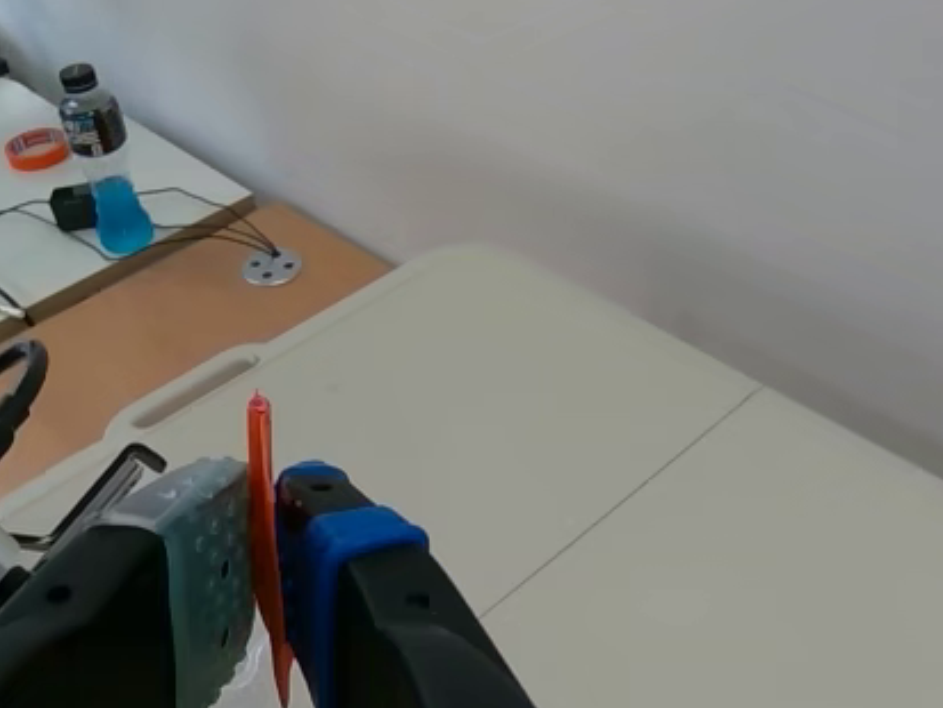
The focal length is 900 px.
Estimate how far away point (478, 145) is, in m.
0.86
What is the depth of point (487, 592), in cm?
49.8
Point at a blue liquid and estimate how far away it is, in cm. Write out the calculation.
Location: (122, 222)
Opposite edges: (101, 181), (134, 249)
Size in pixels = sqrt((134 - 101)^2 + (249 - 181)^2) = 76 px
Actual size ≈ 9.1 cm
Depth = focal length * actual size / size in pixels = 900 * 9.1 / 76 = 107.8 cm
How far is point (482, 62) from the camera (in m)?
0.80
